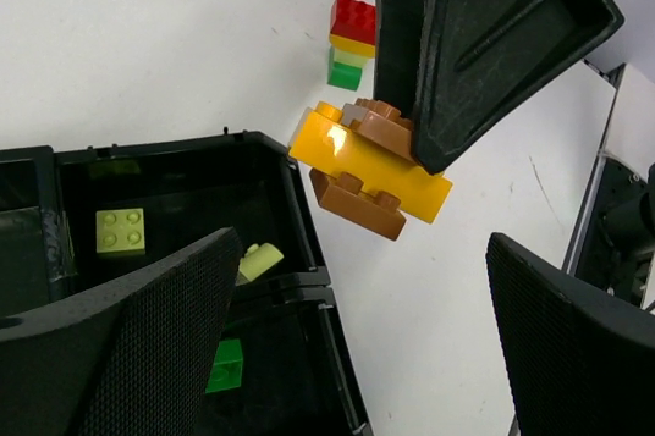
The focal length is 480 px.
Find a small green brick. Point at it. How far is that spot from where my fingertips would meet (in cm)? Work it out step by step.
Where the fingertips would meet: pixel (360, 240), depth ~ 14.9 cm
Small green brick: pixel (227, 364), depth ~ 33.4 cm
Forward = object depth - fingertip depth = 33.4 - 14.9 = 18.5 cm
Right of the fingertips ~ -10.1 cm
Down from the fingertips ~ 10.9 cm
Distance = sqrt(forward**2 + right**2 + down**2) = sqrt(18.5**2 + (-10.1)**2 + 10.9**2) = 23.7 cm
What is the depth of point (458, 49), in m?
0.158
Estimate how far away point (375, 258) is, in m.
0.444
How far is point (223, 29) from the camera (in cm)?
47.4
